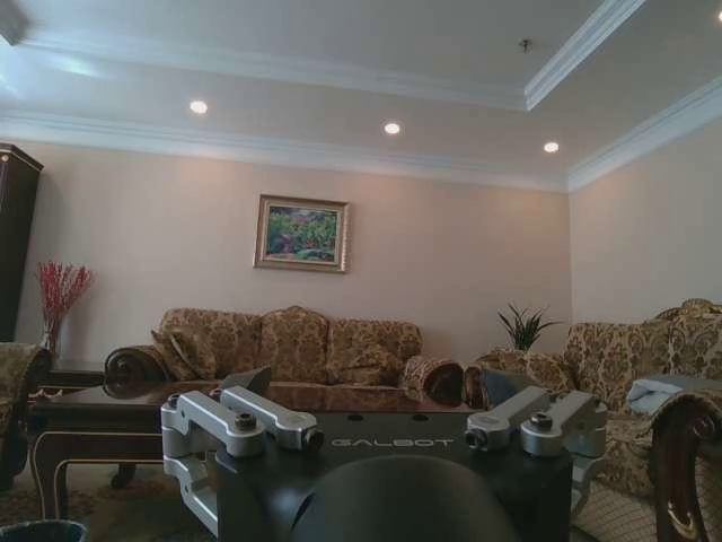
ok so the table at (79, 435) and the spot at pixel (229, 199), which one is further away from the camera in this shot
Answer:
The spot at pixel (229, 199).
Which has more distance from the camera: the spot at pixel (222, 159) or the spot at pixel (660, 484)?
Answer:
The spot at pixel (222, 159).
what is distance of the spot at pixel (439, 93) to the camera
[centimeters] A rough figure will do. Spell it out.
Answer:
Three hundred nineteen centimetres.
Please verify whether the lens is less than 600 centimetres from the spot at pixel (29, 198). Yes or no?
Answer:
Yes.
